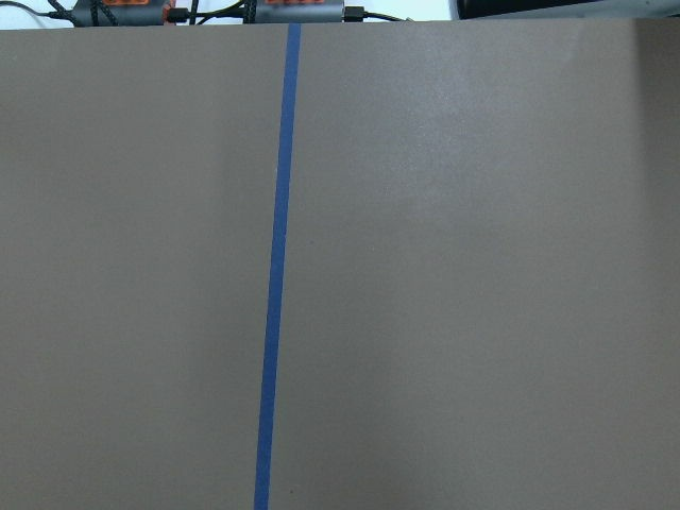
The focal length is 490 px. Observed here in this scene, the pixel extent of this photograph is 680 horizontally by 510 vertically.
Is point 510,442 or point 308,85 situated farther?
point 308,85

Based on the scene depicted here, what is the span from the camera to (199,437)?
0.35 meters

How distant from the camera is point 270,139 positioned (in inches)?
14.69

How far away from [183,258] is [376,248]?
14.4cm

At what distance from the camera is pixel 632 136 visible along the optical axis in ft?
1.15

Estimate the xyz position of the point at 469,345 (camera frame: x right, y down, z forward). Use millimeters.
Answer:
(89, 64, 339)

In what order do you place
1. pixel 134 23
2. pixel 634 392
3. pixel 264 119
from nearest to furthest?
pixel 634 392 < pixel 264 119 < pixel 134 23

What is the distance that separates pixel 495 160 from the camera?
35.6cm

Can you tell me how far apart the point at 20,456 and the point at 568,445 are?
386mm

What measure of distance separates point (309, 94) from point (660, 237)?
272 millimetres

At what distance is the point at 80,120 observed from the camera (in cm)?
38.9

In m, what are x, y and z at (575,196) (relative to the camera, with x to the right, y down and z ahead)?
(0.167, -0.041, 0.348)

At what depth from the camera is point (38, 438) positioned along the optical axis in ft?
1.17

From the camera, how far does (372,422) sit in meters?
0.34

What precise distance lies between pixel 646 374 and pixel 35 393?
1.417 ft

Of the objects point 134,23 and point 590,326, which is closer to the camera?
point 590,326

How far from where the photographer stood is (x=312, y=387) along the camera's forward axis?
13.56 inches

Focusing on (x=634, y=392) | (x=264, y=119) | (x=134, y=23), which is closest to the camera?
(x=634, y=392)

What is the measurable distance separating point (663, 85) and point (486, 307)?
0.681 ft

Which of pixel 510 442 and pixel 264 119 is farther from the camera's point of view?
pixel 264 119

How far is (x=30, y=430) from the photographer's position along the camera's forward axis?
14.06 inches

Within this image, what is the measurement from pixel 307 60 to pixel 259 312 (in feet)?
0.65

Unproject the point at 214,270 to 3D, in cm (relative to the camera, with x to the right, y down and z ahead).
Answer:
(-9.3, 1.3, 36.2)
